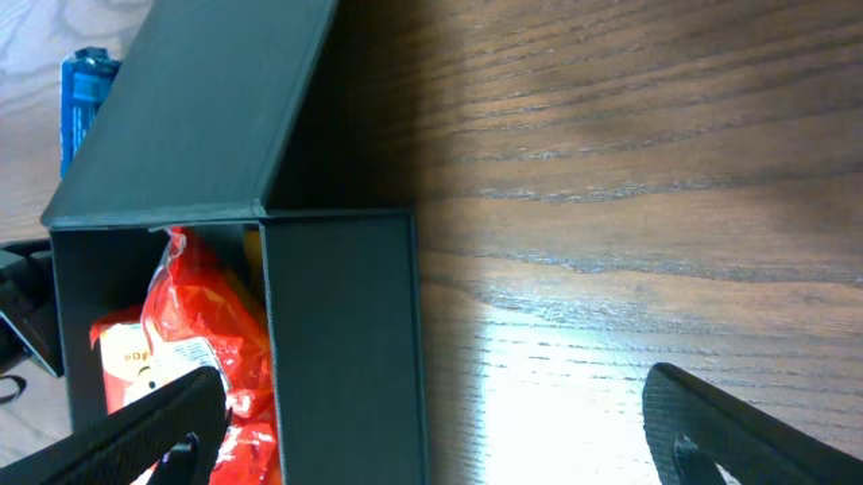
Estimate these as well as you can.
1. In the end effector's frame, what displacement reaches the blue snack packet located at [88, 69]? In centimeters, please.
left by 24.3 cm, up by 5.4 cm and forward by 25.7 cm
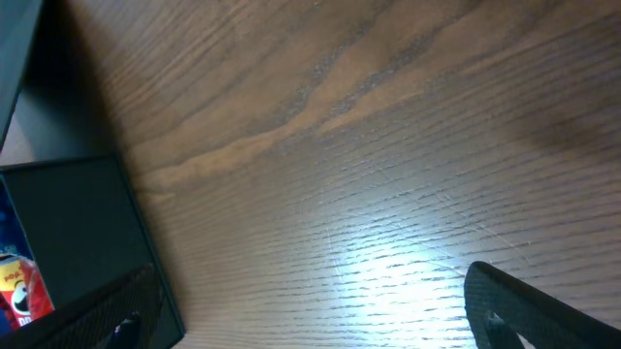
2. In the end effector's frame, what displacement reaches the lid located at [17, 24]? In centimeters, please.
left by 28.5 cm, up by 7.6 cm and forward by 26.5 cm
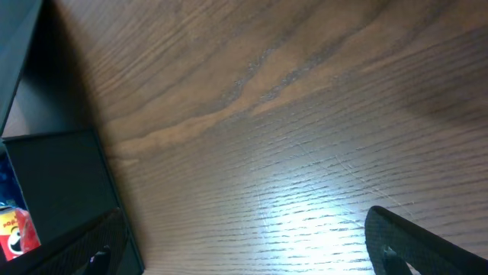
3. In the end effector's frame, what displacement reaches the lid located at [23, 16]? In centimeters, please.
left by 27.7 cm, up by 8.0 cm and forward by 27.0 cm
